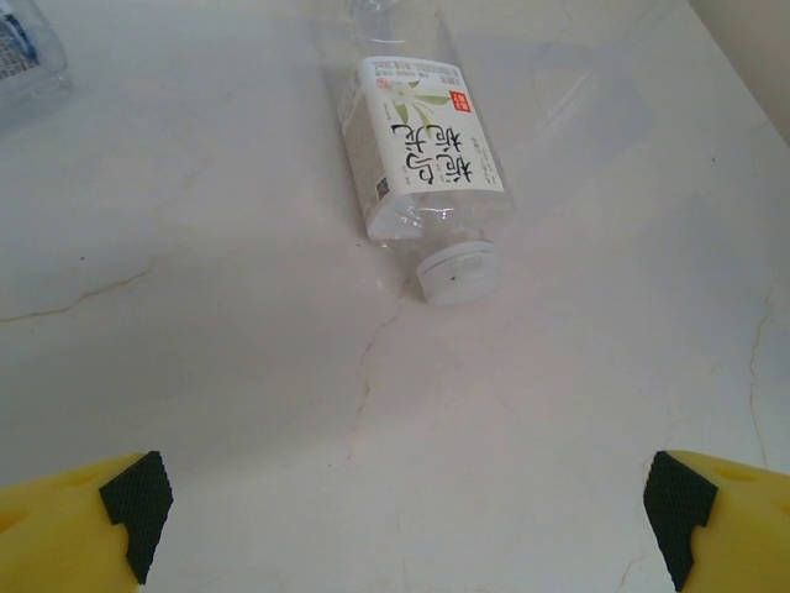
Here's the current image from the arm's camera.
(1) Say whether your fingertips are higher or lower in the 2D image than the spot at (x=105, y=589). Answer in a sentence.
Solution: In the 2D image, the fingertips appear higher than the spot at (x=105, y=589).
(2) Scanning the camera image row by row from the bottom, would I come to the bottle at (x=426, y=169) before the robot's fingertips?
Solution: No.
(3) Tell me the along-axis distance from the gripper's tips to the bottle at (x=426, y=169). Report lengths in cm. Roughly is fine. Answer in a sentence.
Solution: Only counting the approach direction, the bottle at (x=426, y=169) is forward of the fingertip plane by 16 centimetres.
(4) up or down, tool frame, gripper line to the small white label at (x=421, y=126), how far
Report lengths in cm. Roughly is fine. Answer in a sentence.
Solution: To bring the jaws onto the small white label at (x=421, y=126) vertically in the wrist view, the gripper should travel 4 centimetres up.
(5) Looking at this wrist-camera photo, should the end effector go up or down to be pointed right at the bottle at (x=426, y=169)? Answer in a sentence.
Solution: For pointing at the bottle at (x=426, y=169), the required shift in the wrist image is up.
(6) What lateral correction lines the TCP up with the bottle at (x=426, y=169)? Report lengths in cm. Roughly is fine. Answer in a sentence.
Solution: Compared with the fingertips, the bottle at (x=426, y=169) sits off to the side by 1 centimetre right.
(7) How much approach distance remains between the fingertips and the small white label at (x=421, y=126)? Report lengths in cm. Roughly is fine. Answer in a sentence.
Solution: Along the tool axis, the small white label at (x=421, y=126) sits beyond the tool tip by 18 centimetres.
